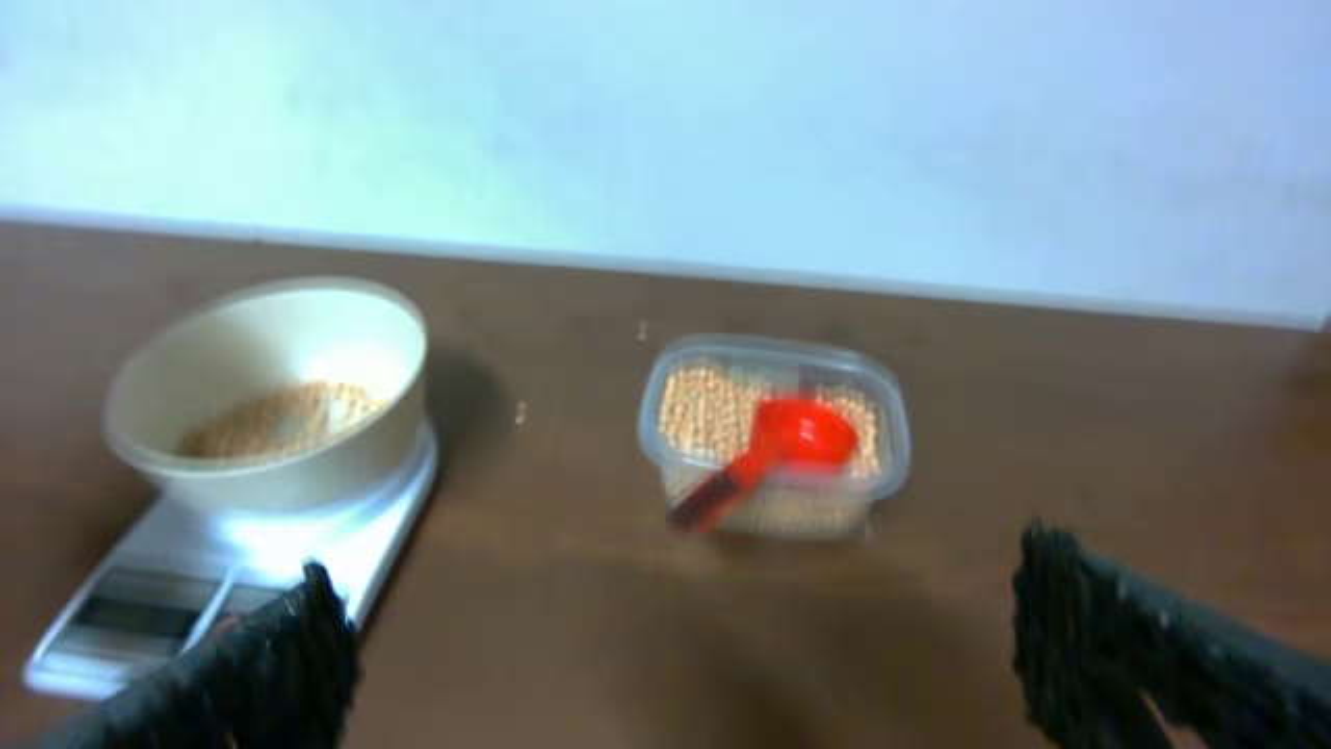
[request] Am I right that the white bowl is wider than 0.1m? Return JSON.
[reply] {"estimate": true}
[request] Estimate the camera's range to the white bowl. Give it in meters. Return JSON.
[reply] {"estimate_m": 0.448}
